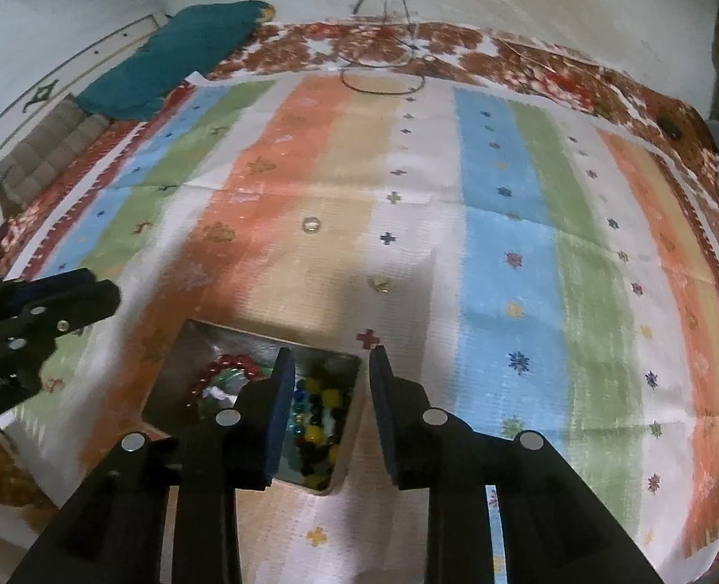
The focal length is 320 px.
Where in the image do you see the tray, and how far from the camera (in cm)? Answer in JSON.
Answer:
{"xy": [166, 373], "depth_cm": 20.1}

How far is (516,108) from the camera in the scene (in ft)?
1.710

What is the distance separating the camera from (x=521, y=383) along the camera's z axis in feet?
0.816

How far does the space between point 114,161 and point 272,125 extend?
362mm

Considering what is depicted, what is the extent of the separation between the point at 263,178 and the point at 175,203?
0.133 meters

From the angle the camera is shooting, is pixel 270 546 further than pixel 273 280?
No

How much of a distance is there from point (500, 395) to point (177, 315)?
311 mm

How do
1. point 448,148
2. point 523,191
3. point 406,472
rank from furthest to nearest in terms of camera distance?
point 448,148 > point 523,191 > point 406,472

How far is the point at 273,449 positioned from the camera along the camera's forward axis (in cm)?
7.8

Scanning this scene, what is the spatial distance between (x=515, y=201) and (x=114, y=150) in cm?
78.9

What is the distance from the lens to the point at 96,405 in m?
0.224

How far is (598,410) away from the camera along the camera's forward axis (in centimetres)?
22.7

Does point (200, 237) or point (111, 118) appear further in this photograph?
point (111, 118)

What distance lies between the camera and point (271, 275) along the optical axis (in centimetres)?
31.9

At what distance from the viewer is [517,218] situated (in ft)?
1.133

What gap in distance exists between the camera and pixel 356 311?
0.978 feet

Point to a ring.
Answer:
[311,224]

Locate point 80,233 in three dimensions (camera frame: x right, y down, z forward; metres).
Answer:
(-0.454, -0.092, 0.369)

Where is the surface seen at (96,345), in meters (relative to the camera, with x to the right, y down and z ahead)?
(-0.291, 0.064, 0.264)
